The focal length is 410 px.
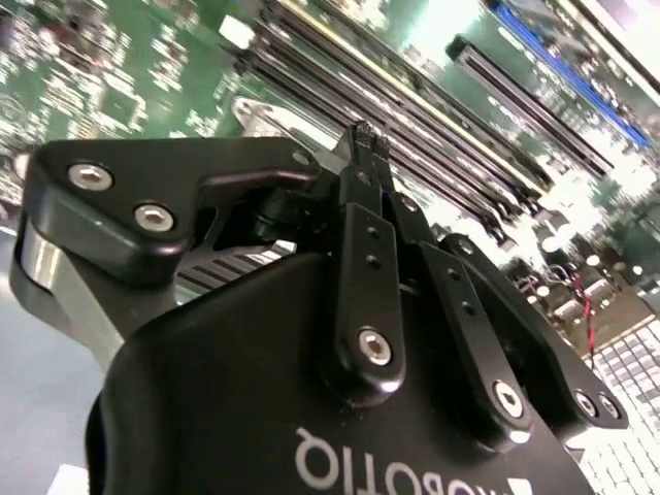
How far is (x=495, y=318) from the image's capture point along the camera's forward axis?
0.112m

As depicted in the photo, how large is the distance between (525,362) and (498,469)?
40 mm

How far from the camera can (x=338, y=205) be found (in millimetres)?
110

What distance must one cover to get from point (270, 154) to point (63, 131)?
0.125 meters

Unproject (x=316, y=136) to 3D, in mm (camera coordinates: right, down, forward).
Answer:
(-5, -47, 178)

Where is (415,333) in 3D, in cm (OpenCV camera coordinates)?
(1.9, 1.9, 9.1)

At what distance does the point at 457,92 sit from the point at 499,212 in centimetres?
6.1

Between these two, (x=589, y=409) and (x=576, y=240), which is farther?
(x=576, y=240)

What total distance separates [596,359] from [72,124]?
278 mm

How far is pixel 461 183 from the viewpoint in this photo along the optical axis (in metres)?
0.190

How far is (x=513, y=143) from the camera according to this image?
7.09 inches

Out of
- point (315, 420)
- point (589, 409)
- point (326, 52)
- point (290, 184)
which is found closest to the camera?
point (315, 420)

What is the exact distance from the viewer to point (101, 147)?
3.24 inches

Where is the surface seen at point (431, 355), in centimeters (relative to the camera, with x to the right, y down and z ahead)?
(2.2, 2.3, 8.7)

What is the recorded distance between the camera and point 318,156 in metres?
0.139

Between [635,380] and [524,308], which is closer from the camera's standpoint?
[524,308]

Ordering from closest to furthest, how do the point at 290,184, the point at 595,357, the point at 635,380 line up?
the point at 290,184
the point at 635,380
the point at 595,357

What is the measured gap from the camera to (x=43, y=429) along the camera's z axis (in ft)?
0.827

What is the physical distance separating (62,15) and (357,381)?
173mm

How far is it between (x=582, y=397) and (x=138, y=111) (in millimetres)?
186

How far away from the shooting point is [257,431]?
57 mm

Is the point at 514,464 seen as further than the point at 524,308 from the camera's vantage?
No

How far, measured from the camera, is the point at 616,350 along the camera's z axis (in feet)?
0.670
